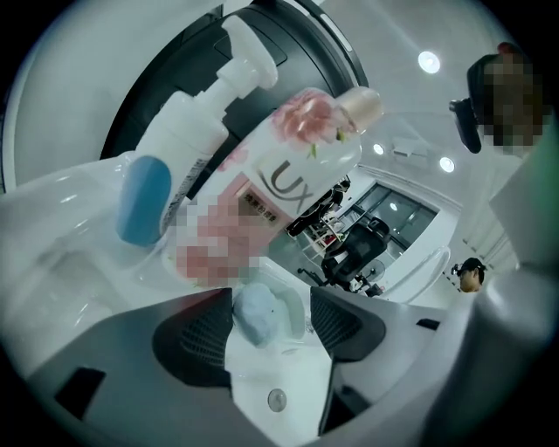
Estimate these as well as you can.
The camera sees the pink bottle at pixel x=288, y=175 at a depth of 6.7 centimetres.
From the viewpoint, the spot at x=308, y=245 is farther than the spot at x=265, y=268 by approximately 263.7 centimetres.
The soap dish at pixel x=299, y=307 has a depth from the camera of 18.2 centimetres.
